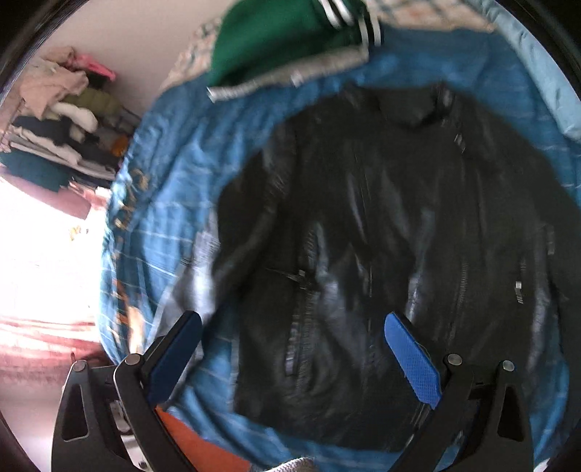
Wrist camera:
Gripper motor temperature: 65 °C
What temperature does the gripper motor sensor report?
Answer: The gripper motor temperature is 65 °C.
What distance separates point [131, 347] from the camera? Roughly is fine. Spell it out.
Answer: Thirty-seven centimetres
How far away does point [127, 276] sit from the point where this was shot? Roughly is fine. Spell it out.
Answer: Forty-one centimetres
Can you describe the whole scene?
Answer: A black jacket with zippers is laid out on a blue patterned cover, and a green folded cloth sits near the top edge. A pile of assorted clothes or fabrics is at the upper left, beside a pinkish area. Black gripper parts, one with a blue piece on it, reach in from the bottom.
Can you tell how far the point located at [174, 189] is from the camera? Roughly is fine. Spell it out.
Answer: Forty centimetres
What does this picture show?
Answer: A dark, shiny jacket lies spread out on a blue patterned bed cover, with black gripper fingers in the foreground.
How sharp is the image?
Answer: Somewhat soft and blurry.
